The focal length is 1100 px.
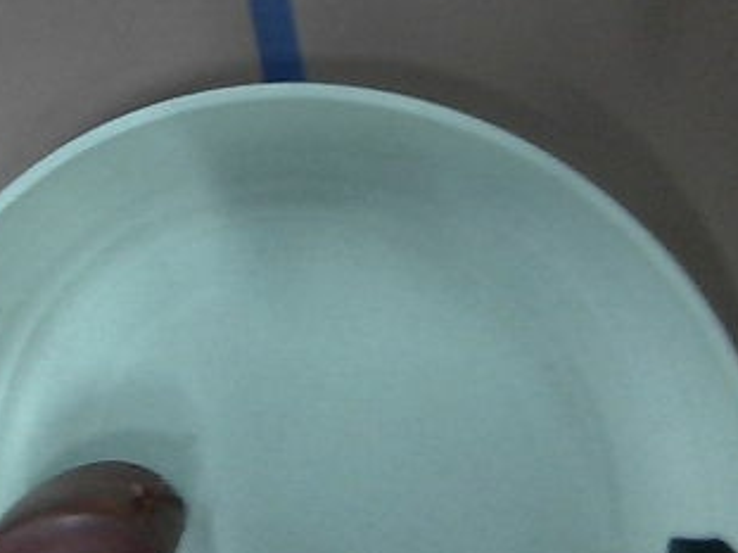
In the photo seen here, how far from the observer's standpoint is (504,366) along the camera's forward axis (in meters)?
0.256

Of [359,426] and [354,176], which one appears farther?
[359,426]

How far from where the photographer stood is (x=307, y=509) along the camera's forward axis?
10.60 inches

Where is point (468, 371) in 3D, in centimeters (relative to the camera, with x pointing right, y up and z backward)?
(2.2, -2.1, -25.9)

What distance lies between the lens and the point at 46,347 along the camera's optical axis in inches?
10.21

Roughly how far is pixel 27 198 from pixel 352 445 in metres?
0.096

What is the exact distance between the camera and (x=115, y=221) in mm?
254

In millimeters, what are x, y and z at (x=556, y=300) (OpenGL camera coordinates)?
(42, -5, -255)

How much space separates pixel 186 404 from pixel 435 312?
0.063m

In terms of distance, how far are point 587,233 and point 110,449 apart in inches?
4.80

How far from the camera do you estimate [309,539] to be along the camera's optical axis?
0.887 ft

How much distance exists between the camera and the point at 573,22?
0.261 metres

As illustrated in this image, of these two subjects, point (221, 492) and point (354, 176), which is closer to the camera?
point (354, 176)

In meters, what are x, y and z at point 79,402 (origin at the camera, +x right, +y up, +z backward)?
(-0.069, -0.030, -0.262)

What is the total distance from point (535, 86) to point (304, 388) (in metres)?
0.090

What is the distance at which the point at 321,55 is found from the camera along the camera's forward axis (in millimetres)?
258

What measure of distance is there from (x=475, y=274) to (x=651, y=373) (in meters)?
0.045

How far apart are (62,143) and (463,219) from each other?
0.317 ft

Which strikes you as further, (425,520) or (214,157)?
(425,520)

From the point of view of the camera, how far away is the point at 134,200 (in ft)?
0.826

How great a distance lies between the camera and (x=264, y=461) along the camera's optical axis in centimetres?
26.7
